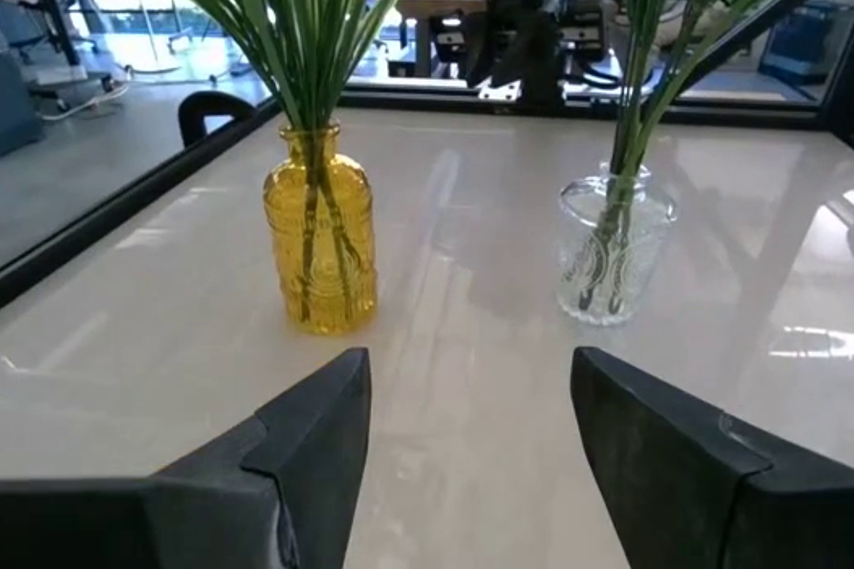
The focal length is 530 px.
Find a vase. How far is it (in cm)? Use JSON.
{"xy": [315, 187], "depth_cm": 30.0}
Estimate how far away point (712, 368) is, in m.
0.318
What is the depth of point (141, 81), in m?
3.852
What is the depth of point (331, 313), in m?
0.337
